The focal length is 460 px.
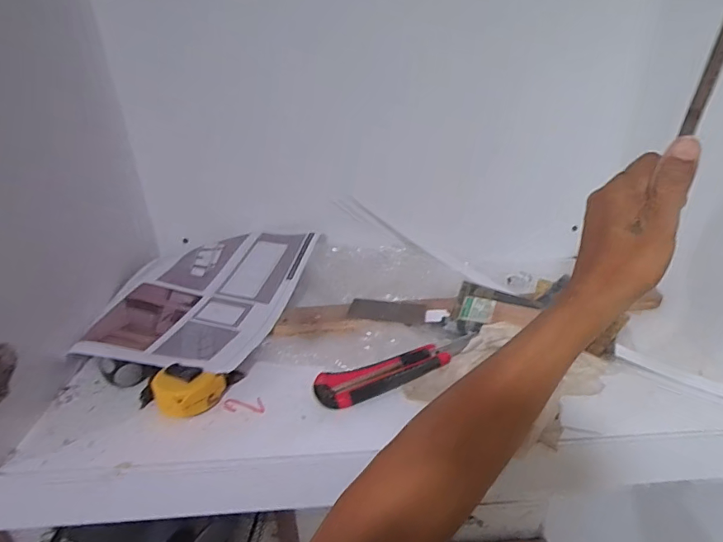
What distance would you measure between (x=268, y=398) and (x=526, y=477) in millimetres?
879

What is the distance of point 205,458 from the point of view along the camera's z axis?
403 millimetres

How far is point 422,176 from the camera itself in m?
0.735

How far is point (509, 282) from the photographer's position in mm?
671

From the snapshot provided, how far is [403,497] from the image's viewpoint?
1.030ft

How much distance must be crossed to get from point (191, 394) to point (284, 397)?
8.5 centimetres

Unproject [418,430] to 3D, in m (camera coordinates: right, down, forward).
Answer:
(0.043, 0.121, 0.340)

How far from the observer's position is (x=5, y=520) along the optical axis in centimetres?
41.4

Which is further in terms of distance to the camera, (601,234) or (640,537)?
(640,537)

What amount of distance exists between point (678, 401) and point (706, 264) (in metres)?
0.160

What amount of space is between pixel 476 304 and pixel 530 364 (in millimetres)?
209

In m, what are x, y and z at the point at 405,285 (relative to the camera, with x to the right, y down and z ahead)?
(0.064, 0.022, 0.647)

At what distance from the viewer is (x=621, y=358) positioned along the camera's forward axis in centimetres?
49.1

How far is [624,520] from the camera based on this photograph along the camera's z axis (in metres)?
0.678

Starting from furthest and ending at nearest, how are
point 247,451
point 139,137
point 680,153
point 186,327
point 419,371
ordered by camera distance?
point 139,137
point 186,327
point 419,371
point 247,451
point 680,153

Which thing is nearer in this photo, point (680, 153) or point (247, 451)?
point (680, 153)

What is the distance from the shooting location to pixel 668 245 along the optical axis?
1.028 feet

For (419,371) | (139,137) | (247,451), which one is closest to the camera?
(247,451)

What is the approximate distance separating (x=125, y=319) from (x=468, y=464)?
1.376 ft

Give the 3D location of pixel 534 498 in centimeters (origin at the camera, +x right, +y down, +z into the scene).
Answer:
(43.1, 56.8, 108.0)

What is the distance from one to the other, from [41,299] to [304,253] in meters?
0.324

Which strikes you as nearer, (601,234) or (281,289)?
(601,234)

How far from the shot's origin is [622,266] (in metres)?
0.320
